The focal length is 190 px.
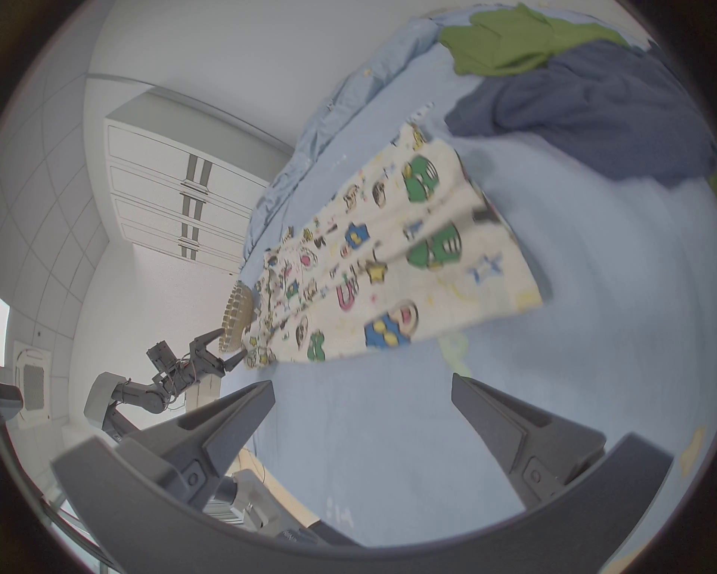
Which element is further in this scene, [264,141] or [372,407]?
[264,141]

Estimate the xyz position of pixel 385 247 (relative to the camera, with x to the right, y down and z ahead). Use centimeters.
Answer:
(2.4, -3.5, 16.8)

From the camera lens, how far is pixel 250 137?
121.8 cm

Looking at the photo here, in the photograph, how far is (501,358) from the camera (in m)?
0.102

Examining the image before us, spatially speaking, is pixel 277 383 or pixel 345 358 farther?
pixel 277 383

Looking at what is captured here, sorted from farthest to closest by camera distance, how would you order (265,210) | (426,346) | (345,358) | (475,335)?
(265,210) → (345,358) → (426,346) → (475,335)

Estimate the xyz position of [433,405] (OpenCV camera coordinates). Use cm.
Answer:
(5.7, 8.8, 12.6)

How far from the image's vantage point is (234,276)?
2.295m

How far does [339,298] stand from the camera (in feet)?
0.782

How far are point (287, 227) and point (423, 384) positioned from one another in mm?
579

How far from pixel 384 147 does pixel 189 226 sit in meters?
2.028

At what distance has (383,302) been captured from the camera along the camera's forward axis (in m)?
0.173

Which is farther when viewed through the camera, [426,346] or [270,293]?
[270,293]

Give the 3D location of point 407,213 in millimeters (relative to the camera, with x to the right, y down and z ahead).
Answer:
(51, -76, 188)

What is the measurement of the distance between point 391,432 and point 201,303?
9.398 ft

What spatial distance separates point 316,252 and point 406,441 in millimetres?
293

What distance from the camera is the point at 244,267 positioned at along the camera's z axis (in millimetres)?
1191

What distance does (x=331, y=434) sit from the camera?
0.192 m

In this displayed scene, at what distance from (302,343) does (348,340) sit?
12.3 centimetres

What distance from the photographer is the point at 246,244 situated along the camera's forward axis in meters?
1.082

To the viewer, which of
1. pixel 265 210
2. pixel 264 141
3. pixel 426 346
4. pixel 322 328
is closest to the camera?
pixel 426 346

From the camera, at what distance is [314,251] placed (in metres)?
0.332

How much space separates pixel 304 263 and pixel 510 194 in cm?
31.7
